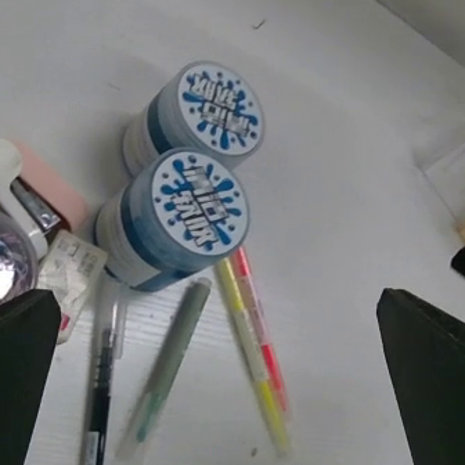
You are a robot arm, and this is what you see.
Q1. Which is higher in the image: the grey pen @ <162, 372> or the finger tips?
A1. The finger tips

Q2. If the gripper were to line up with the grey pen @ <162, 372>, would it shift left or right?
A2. Left

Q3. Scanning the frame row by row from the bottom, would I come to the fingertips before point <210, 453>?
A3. No

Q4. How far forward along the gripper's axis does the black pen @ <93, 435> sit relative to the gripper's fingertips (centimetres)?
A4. 1.5 centimetres

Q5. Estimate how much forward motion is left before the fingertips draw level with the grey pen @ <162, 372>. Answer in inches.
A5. 2.2 inches

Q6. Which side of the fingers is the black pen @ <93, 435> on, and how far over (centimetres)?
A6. Left by 6.7 centimetres

